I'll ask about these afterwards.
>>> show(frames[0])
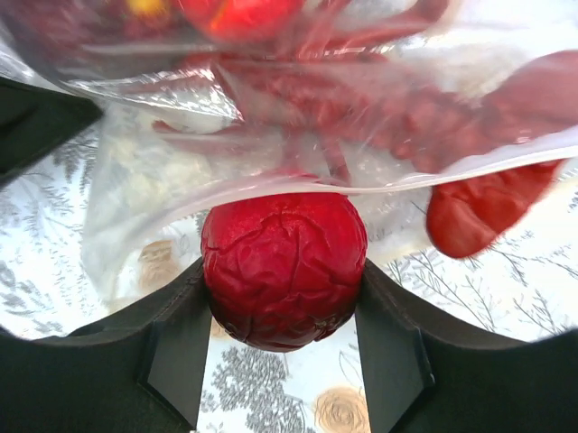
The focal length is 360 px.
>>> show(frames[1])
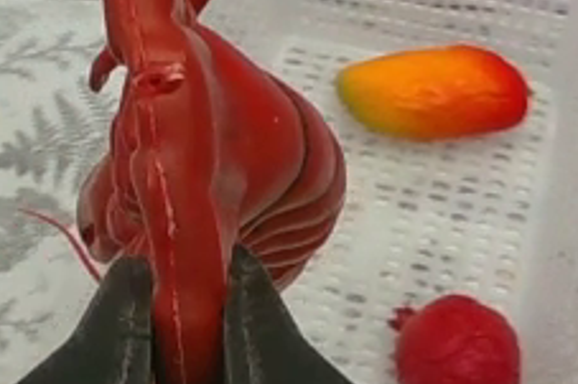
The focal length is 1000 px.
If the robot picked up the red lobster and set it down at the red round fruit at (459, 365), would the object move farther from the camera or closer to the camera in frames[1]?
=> Farther.
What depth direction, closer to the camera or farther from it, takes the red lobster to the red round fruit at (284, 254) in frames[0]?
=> Closer.
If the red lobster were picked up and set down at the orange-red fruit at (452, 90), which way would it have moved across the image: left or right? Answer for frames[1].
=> Right.
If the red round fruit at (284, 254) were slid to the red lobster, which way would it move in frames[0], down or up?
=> Up.
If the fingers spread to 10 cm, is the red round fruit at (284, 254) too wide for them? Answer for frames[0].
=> No.
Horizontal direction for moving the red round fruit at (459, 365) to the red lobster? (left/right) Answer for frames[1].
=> Left.
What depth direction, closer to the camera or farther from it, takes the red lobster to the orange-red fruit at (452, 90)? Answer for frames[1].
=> Farther.
